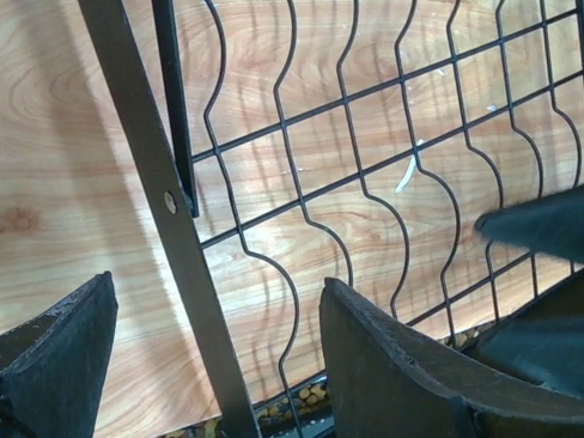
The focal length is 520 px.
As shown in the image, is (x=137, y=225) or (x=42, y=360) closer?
(x=42, y=360)

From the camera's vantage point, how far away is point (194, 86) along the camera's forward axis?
23.3cm

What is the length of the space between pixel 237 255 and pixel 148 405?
0.274 ft

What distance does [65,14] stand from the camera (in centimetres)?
20.0

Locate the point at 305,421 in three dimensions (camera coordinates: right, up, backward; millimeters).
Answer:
(7, -114, -291)

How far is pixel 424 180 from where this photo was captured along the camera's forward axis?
0.313m

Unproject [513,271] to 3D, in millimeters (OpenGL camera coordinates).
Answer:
(145, -35, -364)

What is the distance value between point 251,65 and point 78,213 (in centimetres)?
10.6

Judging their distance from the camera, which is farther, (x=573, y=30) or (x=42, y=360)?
(x=573, y=30)

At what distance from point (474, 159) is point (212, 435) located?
0.223 meters

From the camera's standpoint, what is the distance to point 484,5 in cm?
32.0

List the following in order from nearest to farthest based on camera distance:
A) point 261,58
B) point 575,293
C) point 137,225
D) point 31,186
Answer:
point 31,186
point 137,225
point 261,58
point 575,293

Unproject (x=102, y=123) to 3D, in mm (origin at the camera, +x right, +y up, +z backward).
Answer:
(-81, 41, -212)

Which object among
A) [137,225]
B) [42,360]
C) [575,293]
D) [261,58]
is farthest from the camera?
[575,293]

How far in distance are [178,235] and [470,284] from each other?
0.714 ft

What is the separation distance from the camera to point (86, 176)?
211 mm

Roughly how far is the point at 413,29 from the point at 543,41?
0.354ft

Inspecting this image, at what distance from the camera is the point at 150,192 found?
20.7cm

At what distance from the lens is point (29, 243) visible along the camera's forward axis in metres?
0.202

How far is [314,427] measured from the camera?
292 millimetres

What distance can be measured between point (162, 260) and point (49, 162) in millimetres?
66

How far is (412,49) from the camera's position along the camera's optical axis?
296 mm

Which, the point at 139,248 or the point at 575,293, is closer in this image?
the point at 139,248
